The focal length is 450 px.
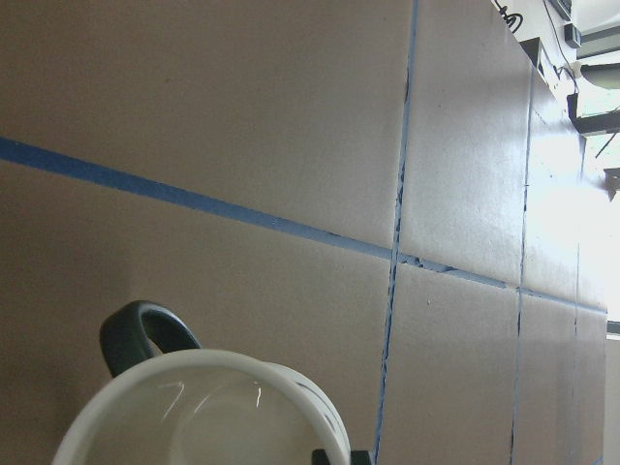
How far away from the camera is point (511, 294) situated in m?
0.692

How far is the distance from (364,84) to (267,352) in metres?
0.250

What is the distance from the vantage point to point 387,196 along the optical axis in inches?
17.18

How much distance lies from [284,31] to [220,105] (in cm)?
8.8

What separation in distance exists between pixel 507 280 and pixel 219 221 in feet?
1.743

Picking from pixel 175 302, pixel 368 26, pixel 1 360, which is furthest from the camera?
pixel 368 26

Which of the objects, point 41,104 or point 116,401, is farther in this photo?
point 41,104

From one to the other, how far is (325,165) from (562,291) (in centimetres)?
75.9

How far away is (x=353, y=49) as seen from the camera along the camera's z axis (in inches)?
15.56

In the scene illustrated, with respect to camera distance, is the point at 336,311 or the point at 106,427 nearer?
the point at 106,427

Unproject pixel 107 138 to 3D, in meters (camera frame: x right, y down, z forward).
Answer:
(-0.107, -0.051, 0.238)

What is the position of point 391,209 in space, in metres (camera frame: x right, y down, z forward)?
(0.080, -0.024, 0.442)

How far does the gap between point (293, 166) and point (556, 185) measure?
733 mm

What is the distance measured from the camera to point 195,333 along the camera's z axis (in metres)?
0.278

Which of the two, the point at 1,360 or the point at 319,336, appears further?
the point at 319,336

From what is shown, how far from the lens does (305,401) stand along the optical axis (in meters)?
0.176

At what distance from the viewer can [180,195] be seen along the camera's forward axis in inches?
10.66

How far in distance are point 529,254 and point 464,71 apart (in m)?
0.351

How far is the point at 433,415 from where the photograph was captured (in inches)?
19.97

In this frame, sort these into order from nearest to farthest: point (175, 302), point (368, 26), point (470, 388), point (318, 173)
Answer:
1. point (175, 302)
2. point (318, 173)
3. point (368, 26)
4. point (470, 388)

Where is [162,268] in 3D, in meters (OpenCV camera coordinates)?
(-0.086, 0.020, 0.262)

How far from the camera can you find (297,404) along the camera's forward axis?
0.573 feet

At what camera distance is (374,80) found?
1.376 feet
